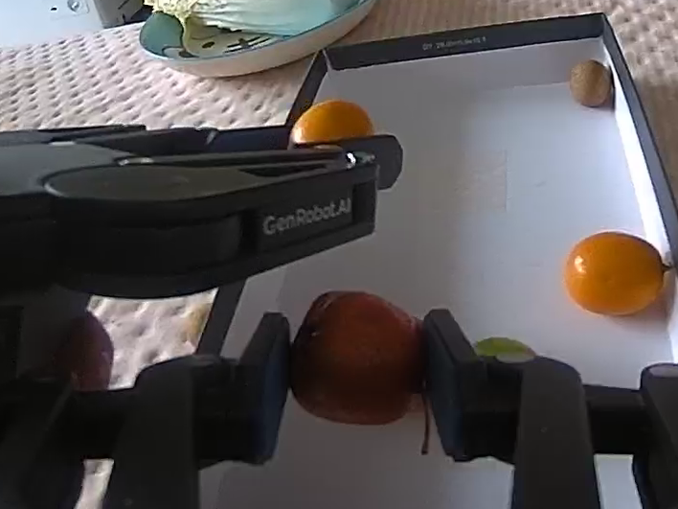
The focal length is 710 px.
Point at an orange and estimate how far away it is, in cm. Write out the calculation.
Location: (614, 273)
Endpoints: (605, 314), (623, 233)
Size in pixels = sqrt((623 - 605)^2 + (314 - 233)^2) = 83 px
True size: about 3.1 cm
Depth = focal length * true size / size in pixels = 710 * 3.1 / 83 = 26.5 cm
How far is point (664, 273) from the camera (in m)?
0.245
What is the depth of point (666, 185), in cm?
26.4
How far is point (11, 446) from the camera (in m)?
0.067
